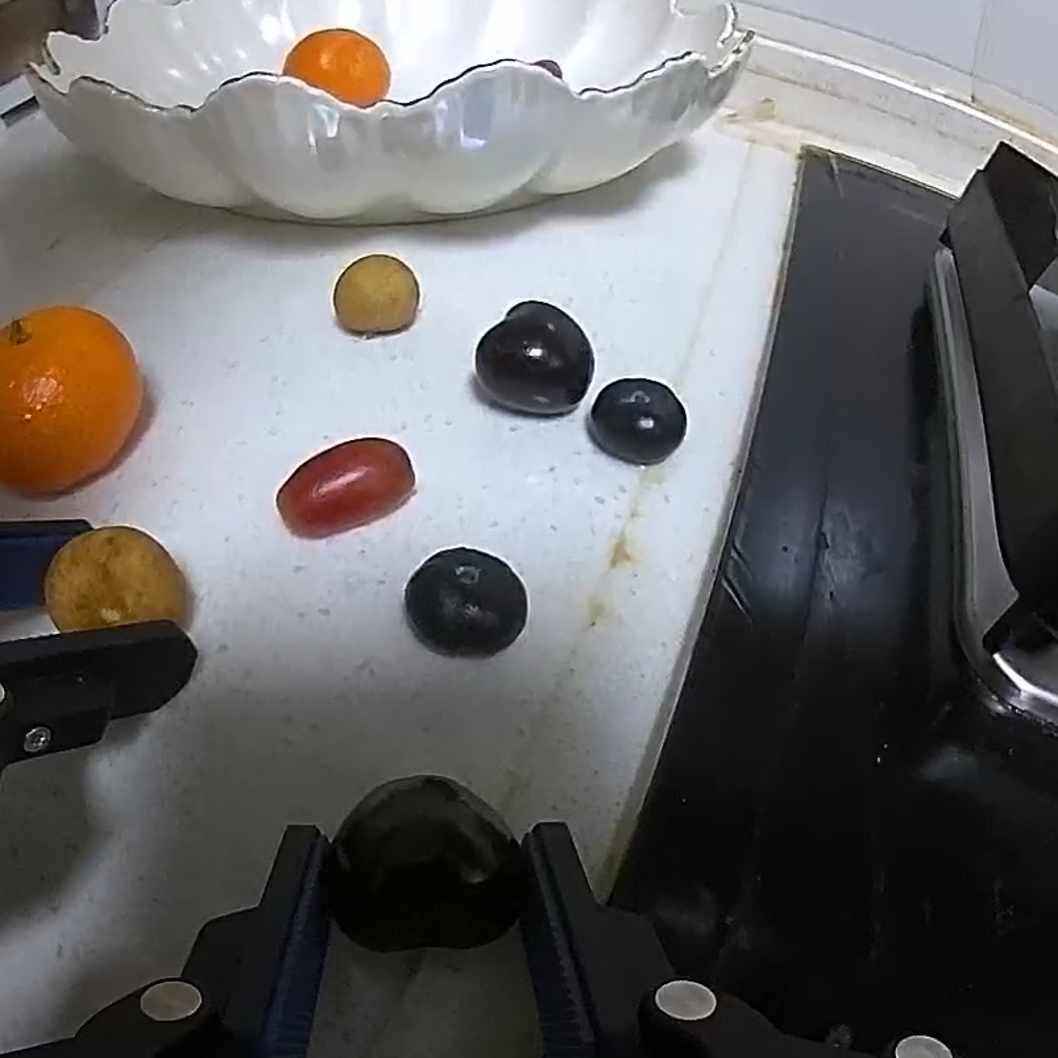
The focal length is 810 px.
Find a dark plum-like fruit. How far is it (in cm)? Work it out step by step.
Position in the image: (423, 861)
Endpoints: (331, 866), (525, 859)
Apparent span = sqrt((525 - 331)^2 + (866 - 859)^2) = 194 px
Actual span ≈ 2.7 cm
Depth = focal length * actual span / apparent span = 810 * 2.7 / 194 = 11.3 cm
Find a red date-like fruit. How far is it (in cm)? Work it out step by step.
Position in the image: (357, 480)
Endpoints: (278, 508), (410, 464)
Apparent span = sqrt((410 - 278)^2 + (508 - 464)^2) = 139 px
Actual span ≈ 2.9 cm
Depth = focal length * actual span / apparent span = 810 * 2.9 / 139 = 16.9 cm
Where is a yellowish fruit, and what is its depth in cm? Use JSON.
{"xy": [116, 575], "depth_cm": 14.1}
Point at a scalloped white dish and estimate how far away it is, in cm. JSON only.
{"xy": [627, 94], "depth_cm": 18.8}
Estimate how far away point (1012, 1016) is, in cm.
10.1
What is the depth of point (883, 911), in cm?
11.6
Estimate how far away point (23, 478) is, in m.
0.171
